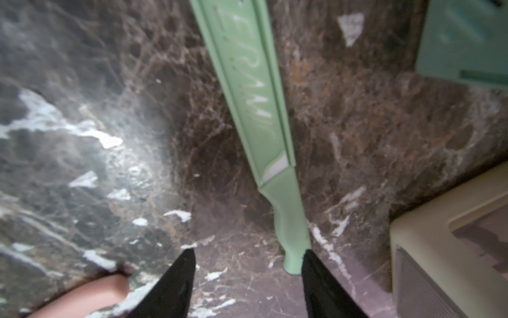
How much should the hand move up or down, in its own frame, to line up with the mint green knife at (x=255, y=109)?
up: 0.073 m
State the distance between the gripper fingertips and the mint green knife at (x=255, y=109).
0.073 m
